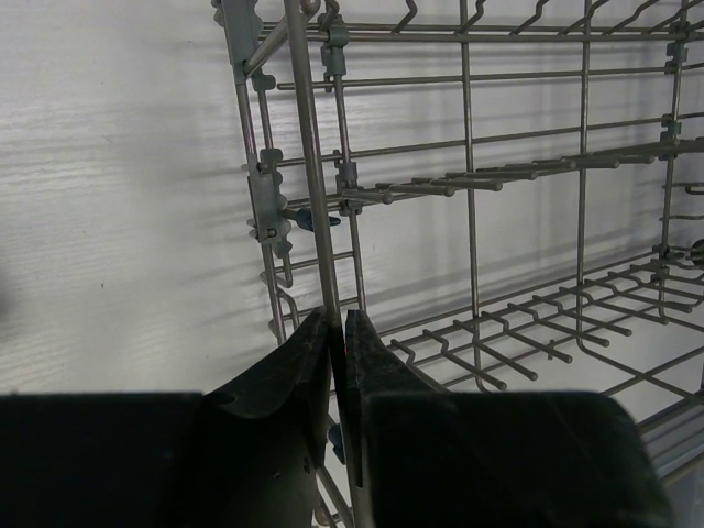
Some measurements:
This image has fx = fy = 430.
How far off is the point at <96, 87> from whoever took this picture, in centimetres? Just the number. 21.2
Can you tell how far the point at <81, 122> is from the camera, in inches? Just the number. 8.4
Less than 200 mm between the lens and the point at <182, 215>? No.
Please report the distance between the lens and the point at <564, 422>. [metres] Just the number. 0.032
